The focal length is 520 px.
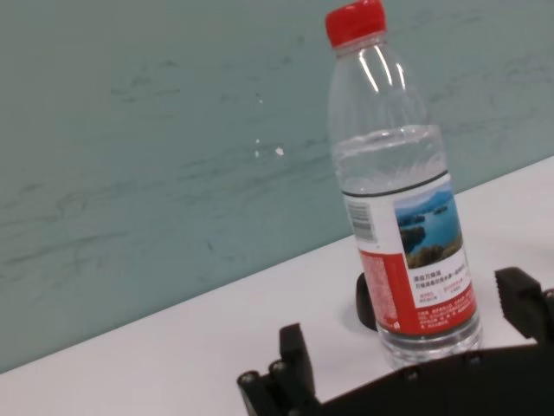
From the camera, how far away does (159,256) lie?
547 millimetres

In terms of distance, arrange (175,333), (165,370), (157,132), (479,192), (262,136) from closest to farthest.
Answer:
(165,370) → (175,333) → (157,132) → (262,136) → (479,192)

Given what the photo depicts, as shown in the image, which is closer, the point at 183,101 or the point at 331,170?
the point at 183,101

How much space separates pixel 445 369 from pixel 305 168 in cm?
46.6

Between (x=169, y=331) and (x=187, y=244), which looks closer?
(x=169, y=331)

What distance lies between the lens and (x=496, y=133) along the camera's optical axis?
2.237ft

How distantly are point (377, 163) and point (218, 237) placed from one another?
0.314 m

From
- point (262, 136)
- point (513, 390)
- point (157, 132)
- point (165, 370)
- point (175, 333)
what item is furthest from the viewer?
point (262, 136)

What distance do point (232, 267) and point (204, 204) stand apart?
7.8 cm

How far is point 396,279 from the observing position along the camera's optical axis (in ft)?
0.983

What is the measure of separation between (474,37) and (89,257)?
51.7cm

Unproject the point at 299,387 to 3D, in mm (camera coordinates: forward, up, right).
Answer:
(162, -53, 5)

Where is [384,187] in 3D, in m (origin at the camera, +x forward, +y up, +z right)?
(0.284, 0.017, 0.055)

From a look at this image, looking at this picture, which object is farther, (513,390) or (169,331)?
(169,331)

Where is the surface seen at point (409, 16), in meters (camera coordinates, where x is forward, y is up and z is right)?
(0.609, 0.233, 0.146)

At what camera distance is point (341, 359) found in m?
0.375

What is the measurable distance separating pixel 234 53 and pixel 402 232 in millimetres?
333

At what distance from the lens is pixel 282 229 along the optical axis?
0.594m

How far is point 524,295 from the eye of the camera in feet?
0.605

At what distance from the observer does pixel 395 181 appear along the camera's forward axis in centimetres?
28.1

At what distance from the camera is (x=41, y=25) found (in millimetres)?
476

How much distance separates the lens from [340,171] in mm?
302

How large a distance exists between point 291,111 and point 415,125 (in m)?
0.306
